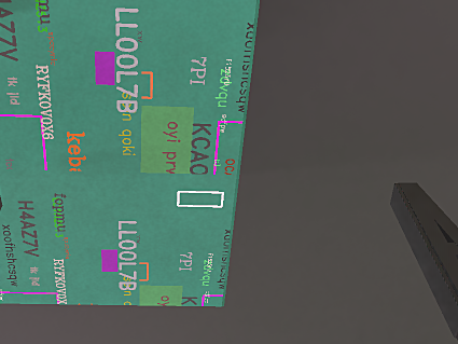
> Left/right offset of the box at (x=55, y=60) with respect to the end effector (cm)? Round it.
left by 3
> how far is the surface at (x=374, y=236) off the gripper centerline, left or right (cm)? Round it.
right by 7
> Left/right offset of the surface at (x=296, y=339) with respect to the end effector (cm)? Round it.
right by 5
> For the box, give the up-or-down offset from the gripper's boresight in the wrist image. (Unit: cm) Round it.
up by 3
